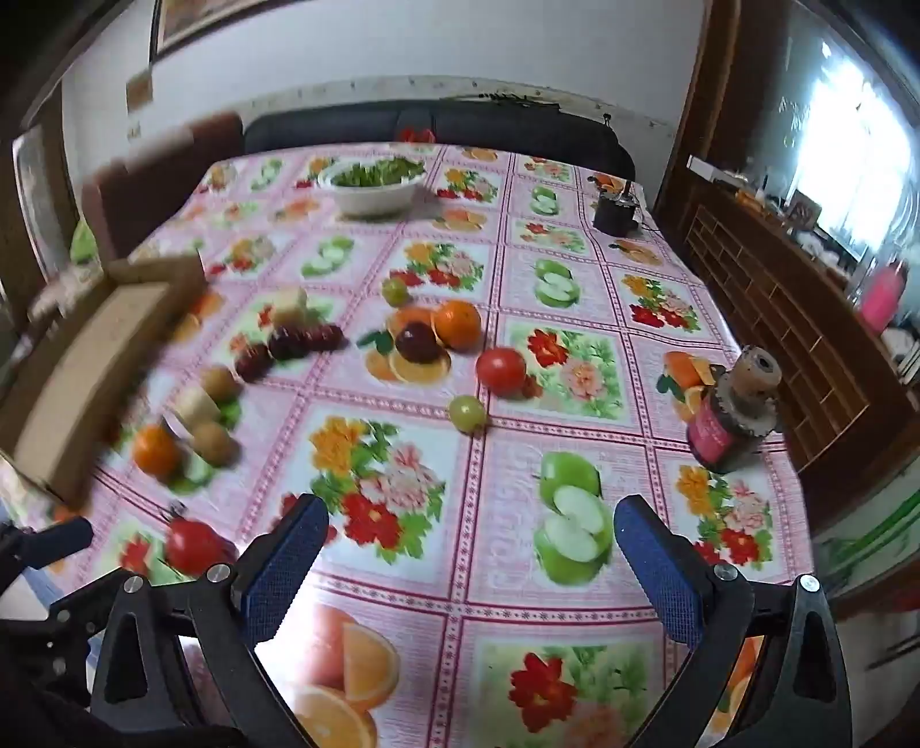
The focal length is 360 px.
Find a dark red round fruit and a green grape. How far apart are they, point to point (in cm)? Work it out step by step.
Dark red round fruit: pixel (499, 367), depth ≈ 23.3 cm
Green grape: pixel (467, 413), depth ≈ 21.7 cm
Offset in the image plane ≈ 3.7 cm
Depth offset = 23.3 - 21.7 = 1.6 cm
Total distance = sqrt(offset in the image plane^2 + depth offset^2) = sqrt(3.7^2 + 1.6^2) = 4.0 cm
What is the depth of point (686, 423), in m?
0.247
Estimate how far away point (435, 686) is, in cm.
12.3
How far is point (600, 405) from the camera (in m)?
0.250
